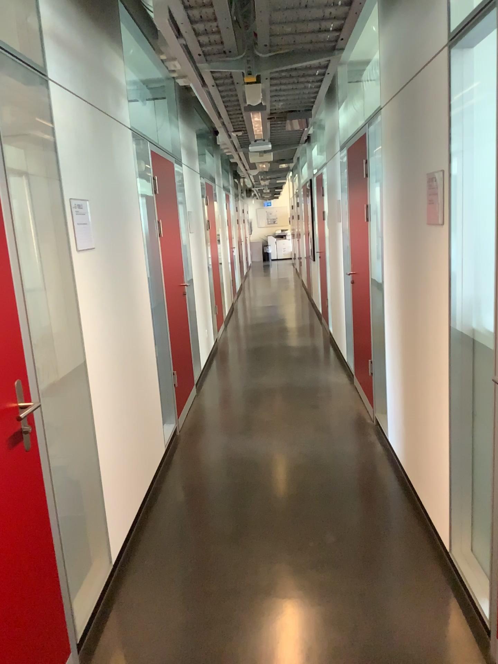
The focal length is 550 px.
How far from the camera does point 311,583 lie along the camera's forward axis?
237 centimetres

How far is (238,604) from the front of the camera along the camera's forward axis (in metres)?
2.28

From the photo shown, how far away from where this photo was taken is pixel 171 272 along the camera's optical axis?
14.5ft

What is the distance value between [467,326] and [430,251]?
0.43 m

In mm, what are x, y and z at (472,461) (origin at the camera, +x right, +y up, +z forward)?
(907, -554, 2219)

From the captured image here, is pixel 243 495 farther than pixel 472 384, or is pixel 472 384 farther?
pixel 243 495

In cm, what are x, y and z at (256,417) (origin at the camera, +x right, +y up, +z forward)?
(7, -76, 450)

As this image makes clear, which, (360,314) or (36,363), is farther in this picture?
(360,314)

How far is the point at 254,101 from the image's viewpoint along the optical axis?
10.7 ft

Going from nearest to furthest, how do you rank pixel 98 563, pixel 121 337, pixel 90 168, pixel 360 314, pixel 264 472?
pixel 98 563 < pixel 90 168 < pixel 121 337 < pixel 264 472 < pixel 360 314

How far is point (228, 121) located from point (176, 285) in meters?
1.35

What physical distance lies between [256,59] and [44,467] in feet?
6.54

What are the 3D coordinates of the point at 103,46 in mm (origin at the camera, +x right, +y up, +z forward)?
(-727, 1403, 2768)

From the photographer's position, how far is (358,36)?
323 centimetres

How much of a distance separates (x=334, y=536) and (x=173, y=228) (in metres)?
2.79

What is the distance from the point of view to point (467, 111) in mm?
2035

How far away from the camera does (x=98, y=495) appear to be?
2398mm

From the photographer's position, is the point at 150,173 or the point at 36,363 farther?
the point at 150,173

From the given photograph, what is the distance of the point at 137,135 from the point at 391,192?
1606 mm

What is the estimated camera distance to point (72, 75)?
2367 mm

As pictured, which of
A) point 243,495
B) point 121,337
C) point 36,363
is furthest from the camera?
point 243,495

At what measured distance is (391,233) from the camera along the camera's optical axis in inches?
119

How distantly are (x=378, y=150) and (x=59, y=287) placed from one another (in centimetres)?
208
